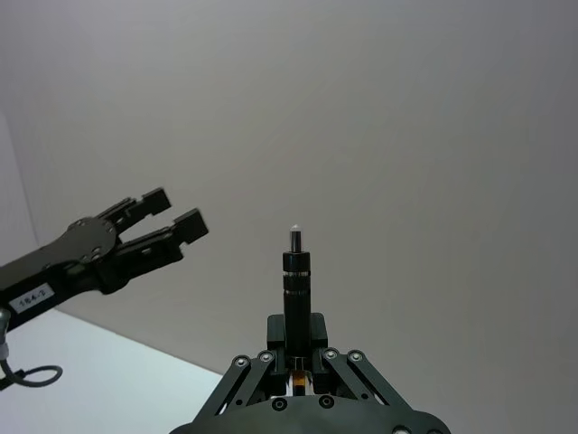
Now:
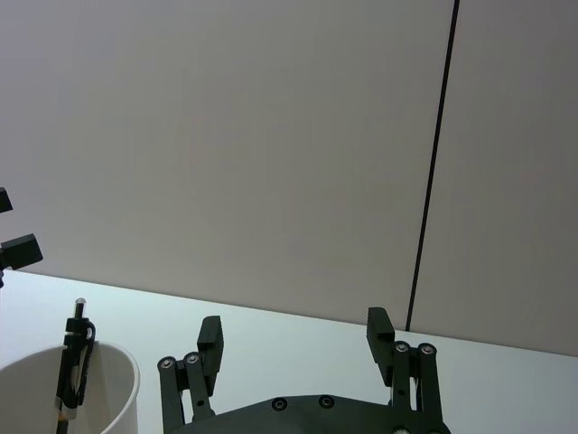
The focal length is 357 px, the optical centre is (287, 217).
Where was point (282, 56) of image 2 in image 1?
[460, 202]
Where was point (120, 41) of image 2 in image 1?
[288, 177]
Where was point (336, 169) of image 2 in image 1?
[523, 324]
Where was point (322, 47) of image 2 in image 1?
[512, 196]
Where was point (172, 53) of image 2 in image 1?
[338, 191]
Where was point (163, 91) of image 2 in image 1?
[326, 224]
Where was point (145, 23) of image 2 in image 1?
[314, 164]
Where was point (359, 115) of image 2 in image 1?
[559, 270]
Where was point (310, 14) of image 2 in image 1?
[497, 163]
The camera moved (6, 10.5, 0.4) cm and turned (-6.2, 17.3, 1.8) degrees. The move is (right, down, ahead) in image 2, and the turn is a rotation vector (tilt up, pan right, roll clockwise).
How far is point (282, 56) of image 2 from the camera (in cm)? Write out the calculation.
In image 1: (460, 202)
Lens distortion: small
Corrected for the turn = (460, 202) rotated by (6.2, -17.3, -1.8) degrees = (341, 162)
Parallax in y = 162 - 56 = 106 px
Pixels from centre = 162 - 217 = -55 px
Depth = (focal length * move down - pixels from centre * move ahead) / parallax = (357 * 10.5 - (-55) * 0.4) / 106 = (3748.5 - (-22)) / 106 = 3770.5 / 106 = 35.6 cm
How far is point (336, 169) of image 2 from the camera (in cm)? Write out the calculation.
In image 1: (523, 324)
Lens distortion: small
Corrected for the turn = (523, 324) rotated by (6.2, -17.3, -1.8) degrees = (389, 267)
Parallax in y = 267 - 169 = 98 px
Pixels from centre = 267 - 217 = 50 px
Depth = (focal length * move down - pixels from centre * move ahead) / parallax = (357 * 10.5 - 50 * 0.4) / 98 = (3748.5 - 20) / 98 = 3728.5 / 98 = 38.0 cm
